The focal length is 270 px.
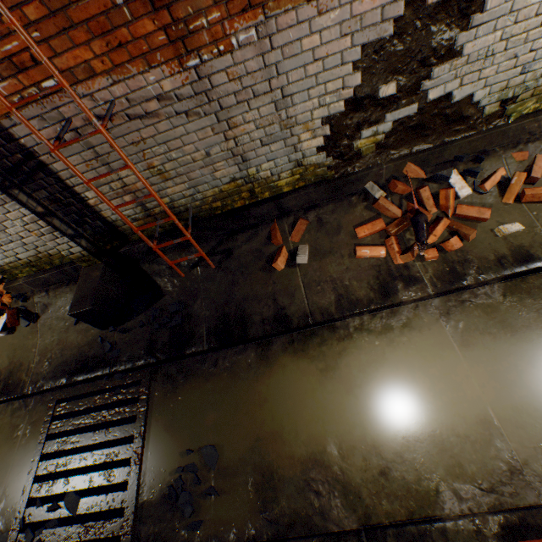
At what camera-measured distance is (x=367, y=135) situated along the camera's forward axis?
111 inches

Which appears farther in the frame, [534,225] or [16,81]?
[534,225]

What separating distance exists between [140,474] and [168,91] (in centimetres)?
357

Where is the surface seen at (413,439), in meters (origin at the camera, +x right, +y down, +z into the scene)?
(1.20, 1.41, 2.27)

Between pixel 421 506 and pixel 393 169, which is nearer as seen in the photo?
pixel 421 506

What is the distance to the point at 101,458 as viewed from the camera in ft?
9.39

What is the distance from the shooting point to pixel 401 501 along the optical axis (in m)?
2.09

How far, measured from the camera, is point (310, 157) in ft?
9.61

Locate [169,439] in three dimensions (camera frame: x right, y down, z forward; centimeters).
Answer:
(-105, 174, 281)

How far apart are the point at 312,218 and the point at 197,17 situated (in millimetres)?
2082

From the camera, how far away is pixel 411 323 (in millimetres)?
2770

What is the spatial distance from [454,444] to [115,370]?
354 cm

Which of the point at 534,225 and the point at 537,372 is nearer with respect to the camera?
the point at 537,372

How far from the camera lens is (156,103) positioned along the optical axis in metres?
2.31

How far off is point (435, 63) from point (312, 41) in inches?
45.0

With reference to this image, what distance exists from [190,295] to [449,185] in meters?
3.34

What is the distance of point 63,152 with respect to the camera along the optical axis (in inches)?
99.6

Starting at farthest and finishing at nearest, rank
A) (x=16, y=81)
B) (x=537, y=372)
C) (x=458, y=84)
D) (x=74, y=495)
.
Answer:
(x=74, y=495) → (x=458, y=84) → (x=537, y=372) → (x=16, y=81)

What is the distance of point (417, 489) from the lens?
83.0 inches

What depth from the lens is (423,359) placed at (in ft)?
8.41

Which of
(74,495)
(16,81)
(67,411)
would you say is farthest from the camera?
(67,411)

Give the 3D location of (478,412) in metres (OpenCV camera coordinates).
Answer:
(1.72, 1.18, 2.25)

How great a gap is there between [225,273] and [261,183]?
3.90ft
